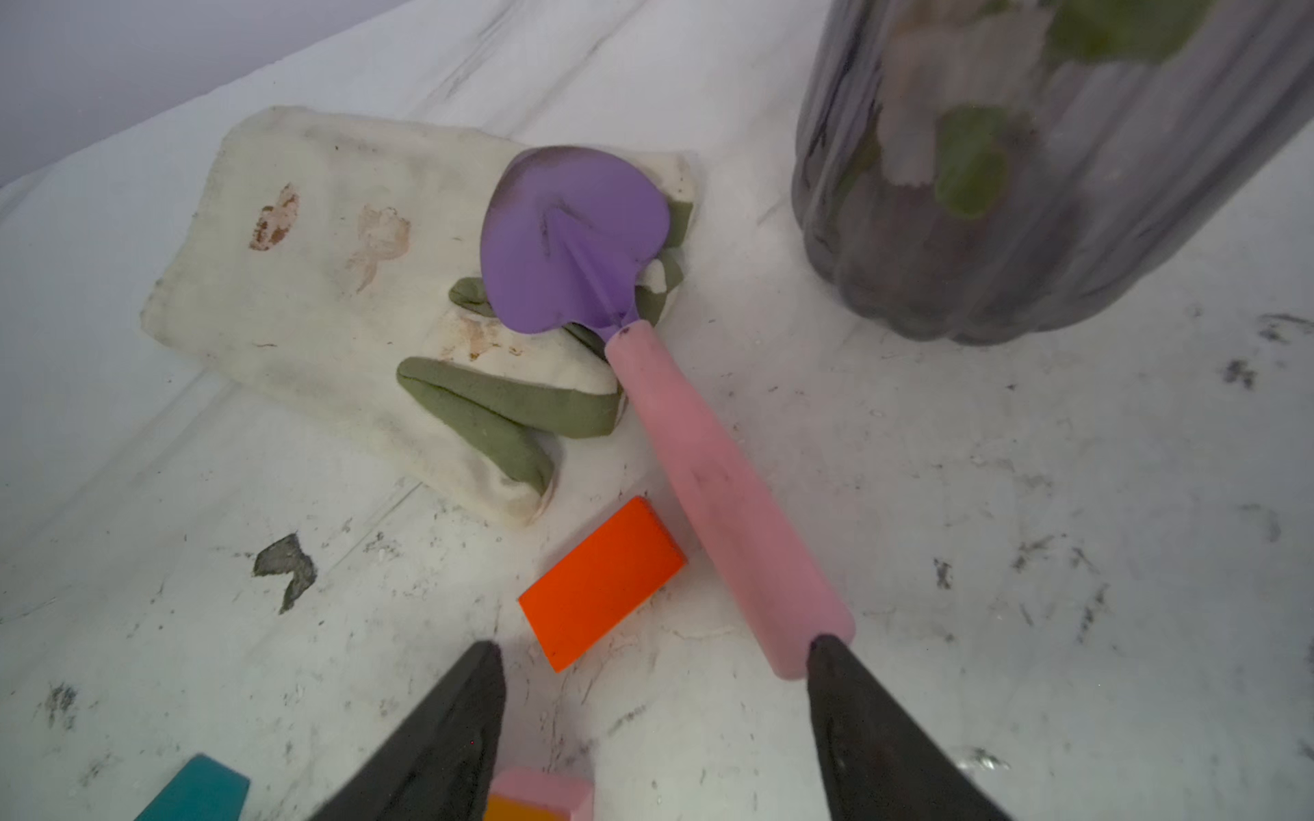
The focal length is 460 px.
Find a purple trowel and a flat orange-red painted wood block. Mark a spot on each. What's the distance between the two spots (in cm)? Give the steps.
Purple trowel: at (726, 497), depth ≈ 12.5 cm
Flat orange-red painted wood block: at (601, 584), depth ≈ 14.3 cm
Difference across the image ≈ 4.6 cm
Depth difference = 14.3 − 12.5 = 1.8 cm
Straight-line distance = √(difference across the image² + depth difference²) = √(4.6² + 1.8²) = 4.9 cm
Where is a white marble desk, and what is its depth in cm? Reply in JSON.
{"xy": [996, 570], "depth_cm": 13.0}
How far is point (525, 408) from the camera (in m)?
0.168
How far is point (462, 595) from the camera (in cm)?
16.6
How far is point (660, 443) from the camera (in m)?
0.134
